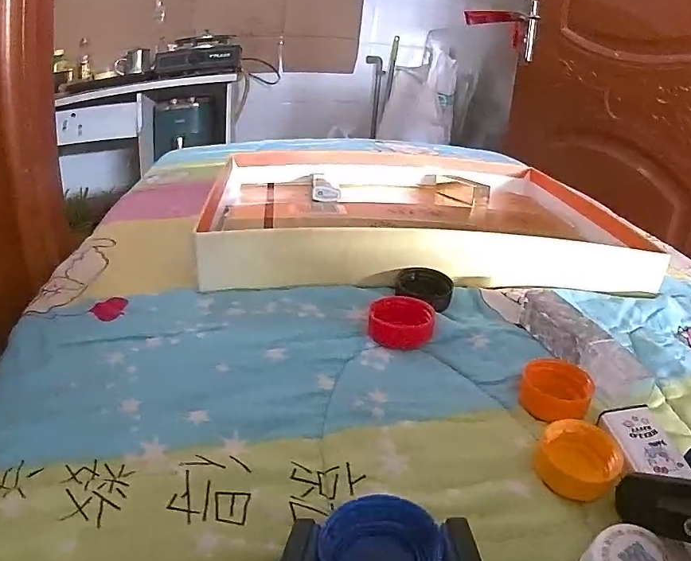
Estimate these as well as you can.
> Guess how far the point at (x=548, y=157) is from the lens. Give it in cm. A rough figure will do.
104cm
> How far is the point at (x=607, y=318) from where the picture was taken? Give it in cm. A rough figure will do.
25cm
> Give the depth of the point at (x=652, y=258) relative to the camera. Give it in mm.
279mm
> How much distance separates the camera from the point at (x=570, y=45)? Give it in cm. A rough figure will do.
92cm
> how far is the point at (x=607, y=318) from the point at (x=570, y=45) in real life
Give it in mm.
933mm
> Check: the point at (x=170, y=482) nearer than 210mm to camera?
yes
